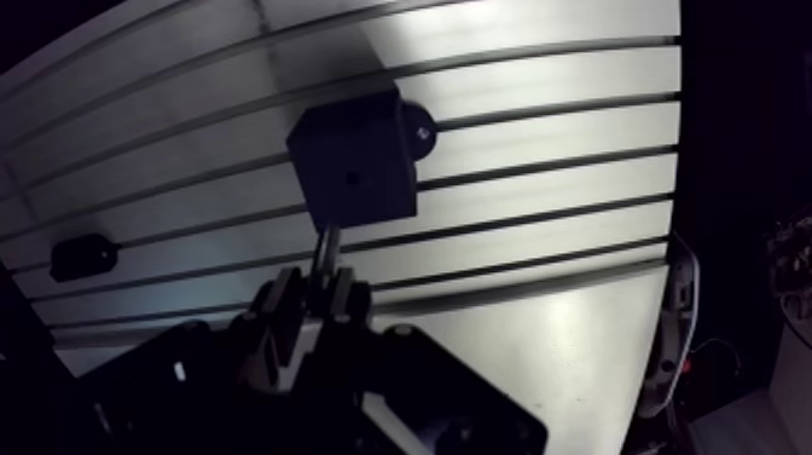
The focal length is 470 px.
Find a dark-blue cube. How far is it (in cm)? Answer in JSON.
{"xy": [348, 148], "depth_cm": 29.6}
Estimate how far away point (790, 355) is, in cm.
170.1
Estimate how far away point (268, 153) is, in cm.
37.3
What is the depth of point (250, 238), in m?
0.423
